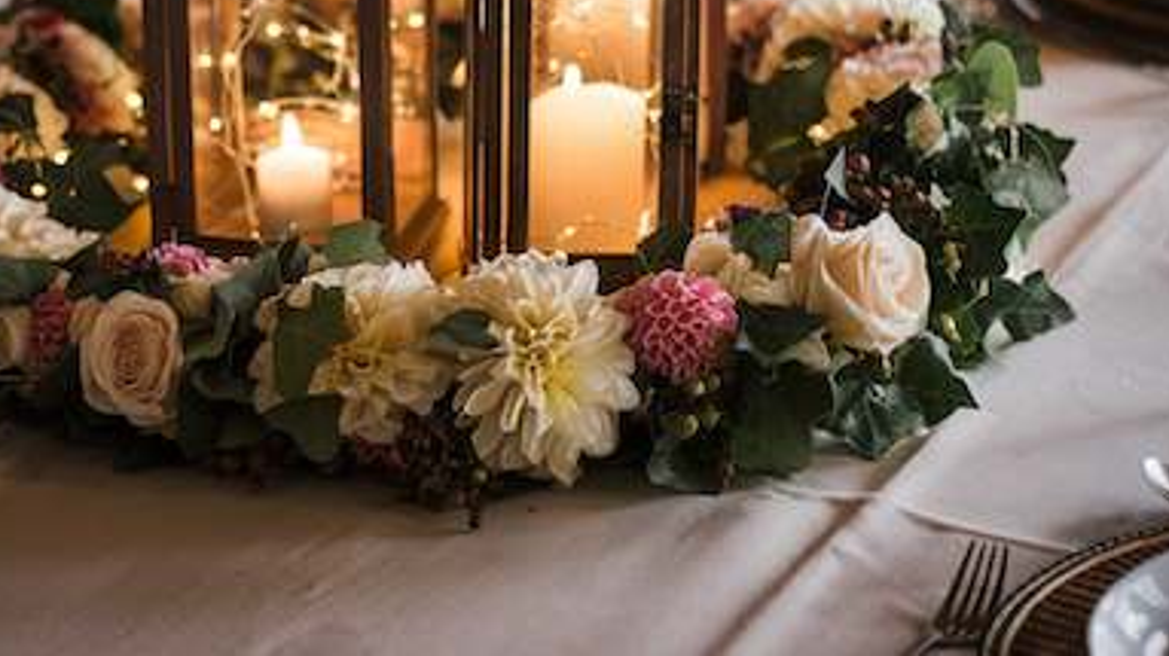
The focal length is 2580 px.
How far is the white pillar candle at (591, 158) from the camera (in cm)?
147.9
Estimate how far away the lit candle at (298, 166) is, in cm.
156.0
